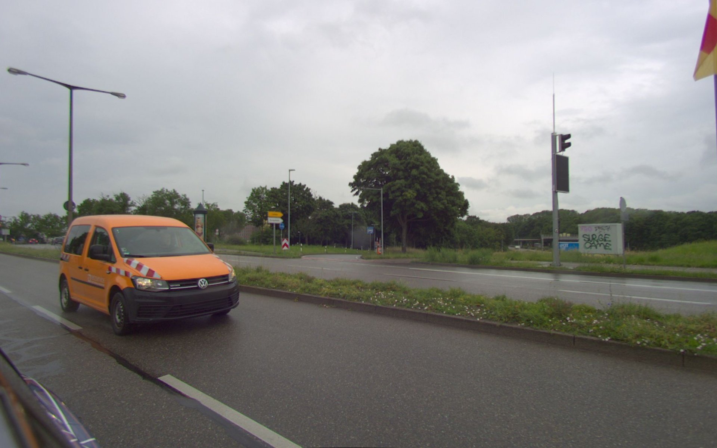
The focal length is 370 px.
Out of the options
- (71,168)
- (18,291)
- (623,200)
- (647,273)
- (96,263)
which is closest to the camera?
(96,263)

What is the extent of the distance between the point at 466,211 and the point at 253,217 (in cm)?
4325

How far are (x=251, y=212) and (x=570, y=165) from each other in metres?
61.6

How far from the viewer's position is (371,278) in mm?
12376

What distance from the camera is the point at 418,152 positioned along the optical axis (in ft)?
134

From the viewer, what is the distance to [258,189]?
72927mm

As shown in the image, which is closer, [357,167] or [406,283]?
[406,283]

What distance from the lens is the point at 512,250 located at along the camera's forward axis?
29208 mm

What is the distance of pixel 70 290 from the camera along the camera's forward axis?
6.64 m

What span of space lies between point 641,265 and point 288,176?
30132 mm

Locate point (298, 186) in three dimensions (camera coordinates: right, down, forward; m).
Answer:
(-11.38, -7.36, 78.61)

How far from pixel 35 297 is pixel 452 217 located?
124 feet

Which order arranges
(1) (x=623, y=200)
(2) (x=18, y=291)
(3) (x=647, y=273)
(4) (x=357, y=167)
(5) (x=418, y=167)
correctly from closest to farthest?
(2) (x=18, y=291)
(3) (x=647, y=273)
(1) (x=623, y=200)
(5) (x=418, y=167)
(4) (x=357, y=167)

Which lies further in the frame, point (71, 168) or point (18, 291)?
point (71, 168)

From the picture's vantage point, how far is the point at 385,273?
14.6 metres

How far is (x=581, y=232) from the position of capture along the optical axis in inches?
876

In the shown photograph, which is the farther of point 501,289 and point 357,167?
point 357,167

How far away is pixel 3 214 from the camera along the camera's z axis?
44857 millimetres

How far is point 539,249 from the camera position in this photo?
2774 centimetres

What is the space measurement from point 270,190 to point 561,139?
64.1 metres

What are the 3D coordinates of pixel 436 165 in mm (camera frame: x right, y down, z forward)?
(8943, -5934, 39770)

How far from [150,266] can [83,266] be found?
3.61 ft

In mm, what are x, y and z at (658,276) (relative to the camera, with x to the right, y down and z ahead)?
(11323, 1954, 13817)
